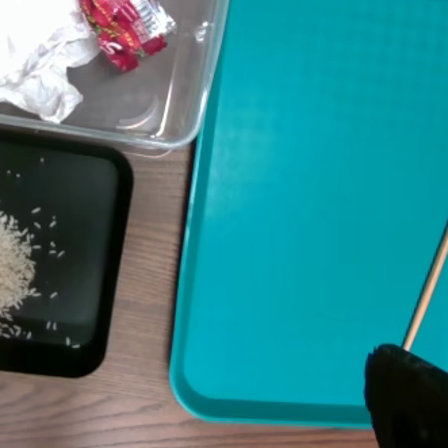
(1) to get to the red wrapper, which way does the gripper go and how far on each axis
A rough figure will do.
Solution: left 1 inch / up 2 inches / forward 12 inches
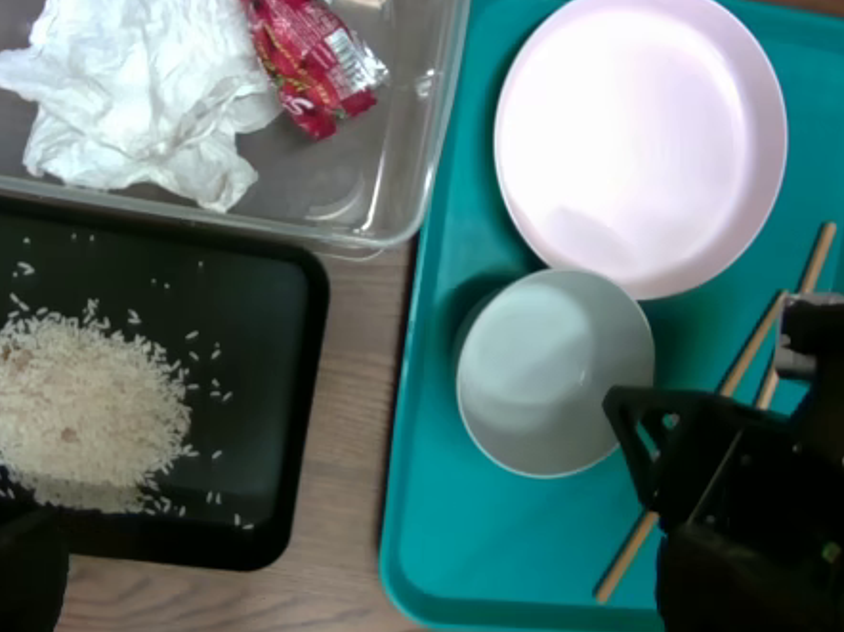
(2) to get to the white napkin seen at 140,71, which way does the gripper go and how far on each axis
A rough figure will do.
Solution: left 5 inches / up 2 inches / forward 11 inches
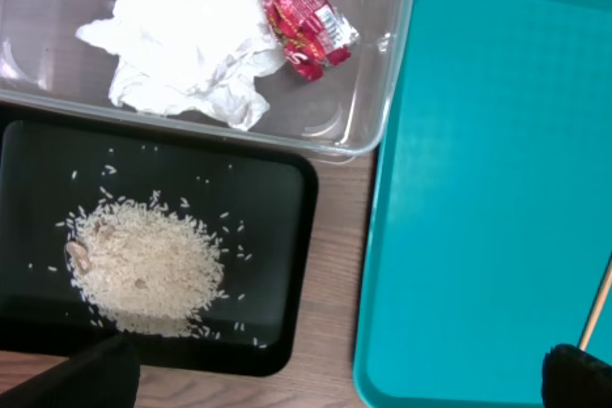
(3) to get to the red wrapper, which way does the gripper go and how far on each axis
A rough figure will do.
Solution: left 1 inch / up 2 inches / forward 12 inches
